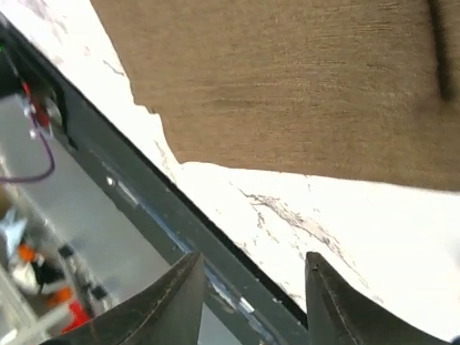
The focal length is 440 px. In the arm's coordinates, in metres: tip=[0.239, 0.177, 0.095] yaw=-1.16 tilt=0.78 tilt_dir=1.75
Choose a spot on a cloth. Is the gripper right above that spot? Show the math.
Cloth: pixel (304, 54)
Where the gripper would land: (377, 166)
Gap right in the image ~ -0.045 m
Gap up in the image ~ 0.038 m
Image right, in the arm's axes = (cos(yaw), sin(yaw)) = (cos(-1.16), sin(-1.16)) = (0.399, -0.917)
Image up, in the arm's axes = (-sin(yaw), cos(yaw)) = (0.917, 0.399)
Move = gap right * image right + gap up * image up = -0.045 * (0.399, -0.917) + 0.038 * (0.917, 0.399) = (0.017, 0.056) m
New position = tip + move = (0.239, 0.177) + (0.017, 0.056) = (0.256, 0.233) m
Distance to move = sqrt(0.017**2 + 0.056**2) = 0.059 m
Lined up (within 0.02 m)? 0.059 >= 0.02, so no
